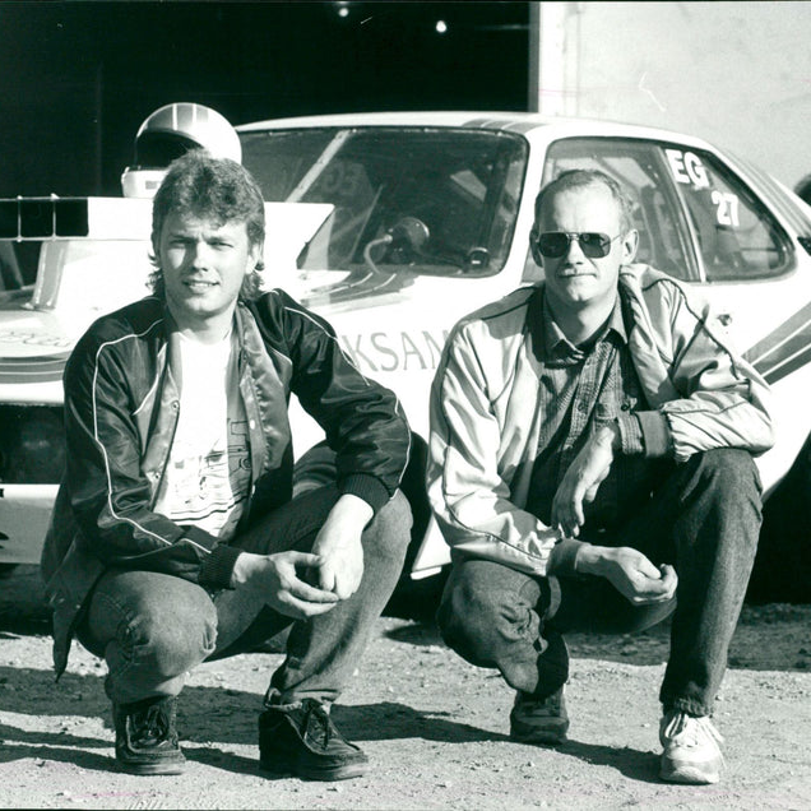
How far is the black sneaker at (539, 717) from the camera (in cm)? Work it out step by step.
Edges: (509, 718), (568, 718)
Actual span parallel to the image plane ≈ 13.2 cm
Span in the image = 568 - 509 = 59 px
Focal length ≈ 1710 px
Depth = focal length × actual span / span in the image = 1710 × 13.2 / 59 = 382.6 cm
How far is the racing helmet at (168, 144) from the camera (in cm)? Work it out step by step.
Edges: (121, 184), (239, 136)
Actual span parallel to the image plane ≈ 35.5 cm
Span in the image = √((239 - 121)² + (184 - 136)²) = 127 px
Depth = focal length × actual span / span in the image = 1710 × 35.5 / 127 = 478.0 cm
